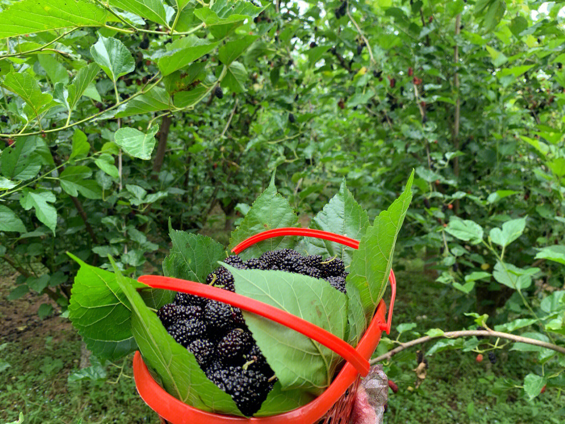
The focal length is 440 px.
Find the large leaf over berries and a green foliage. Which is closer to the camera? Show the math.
Large leaf over berries: at (373, 264), depth: about 38.8 cm
Green foliage: at (171, 357), depth: about 31.5 cm
Comparison: 31.5 < 38.8
Closer: green foliage
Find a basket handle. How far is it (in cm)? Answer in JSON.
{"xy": [263, 312], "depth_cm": 29.5}
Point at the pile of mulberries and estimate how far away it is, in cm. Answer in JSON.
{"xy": [232, 330], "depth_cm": 38.1}
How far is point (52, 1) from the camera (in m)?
0.43
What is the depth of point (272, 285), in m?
0.33
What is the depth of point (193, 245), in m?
0.46
